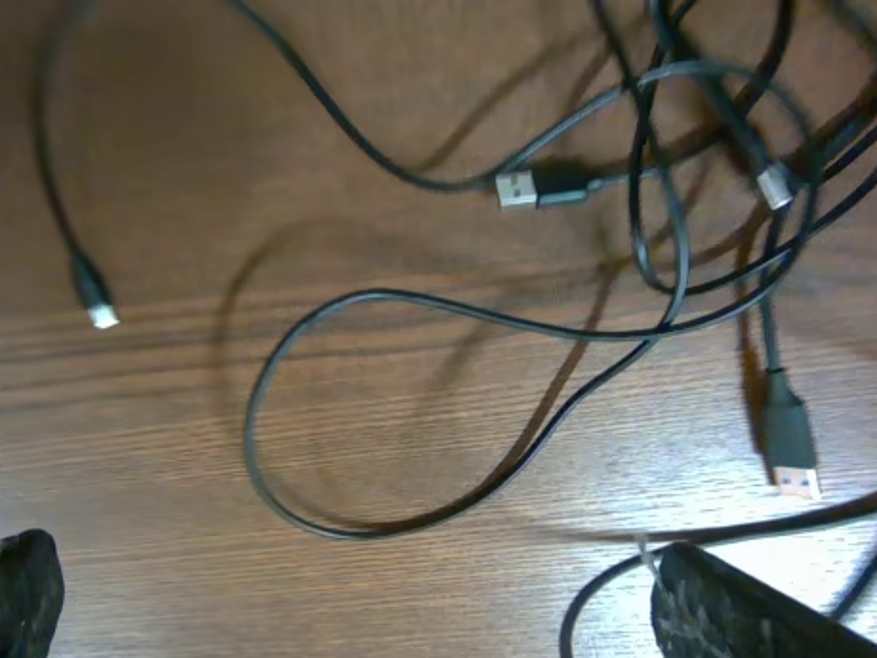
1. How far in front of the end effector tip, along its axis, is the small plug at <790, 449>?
Around 11.0 centimeters to go.
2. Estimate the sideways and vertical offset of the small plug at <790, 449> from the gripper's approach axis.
The in-plane displacement from the gripper axis to the small plug at <790, 449> amounts to 15.0 centimeters to the right and 5.3 centimeters down.
